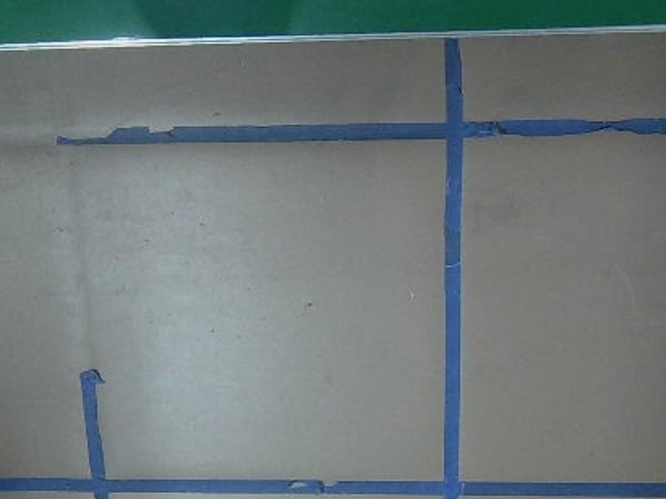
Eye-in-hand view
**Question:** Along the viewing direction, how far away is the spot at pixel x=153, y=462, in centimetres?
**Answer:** 52.6

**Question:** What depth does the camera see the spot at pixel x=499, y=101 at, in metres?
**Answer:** 0.459

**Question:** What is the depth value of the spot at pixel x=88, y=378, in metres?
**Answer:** 0.522

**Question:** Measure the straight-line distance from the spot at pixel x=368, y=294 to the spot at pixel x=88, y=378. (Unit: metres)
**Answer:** 0.201

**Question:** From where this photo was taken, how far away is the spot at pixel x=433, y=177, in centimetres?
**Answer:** 47.1

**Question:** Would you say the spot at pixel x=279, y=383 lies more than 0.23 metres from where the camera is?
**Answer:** yes

